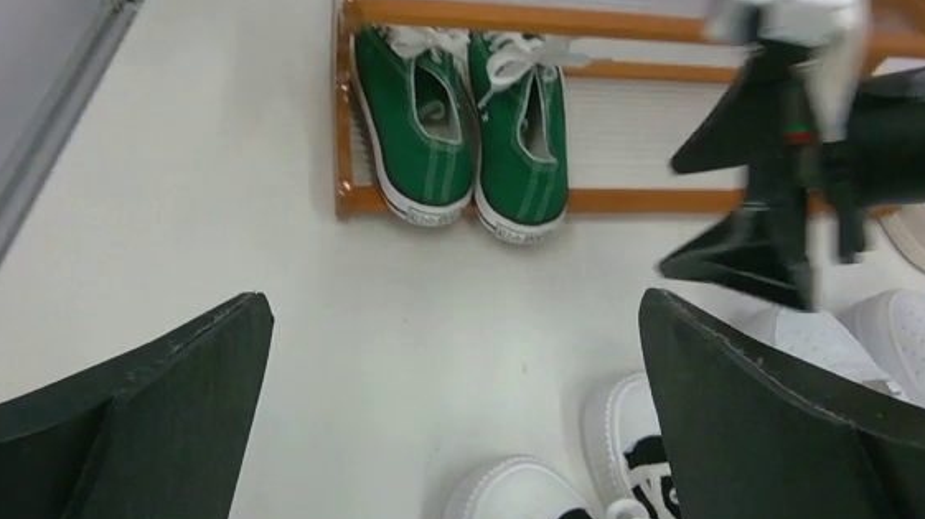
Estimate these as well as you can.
how far is the green shoe at <515, 74> off the gripper centerline, left or right? No need to be exact. Tell me briefly.
I'd say 4 cm right.

In this image, how far are the gripper's fingertips from the plain white shoe at <904, 327>? No need to be exact. Tell me briefly.
44 cm, roughly.

How much does the wrist need to advance for the fingertips to be even with the green shoe at <515, 74>? No need to be exact. Tell me briefly.
Roughly 30 cm ahead of the tips.

Would the gripper have to move left or right to meet the black-and-white shoe at <625, 453>? Tell me briefly.
My answer: right.

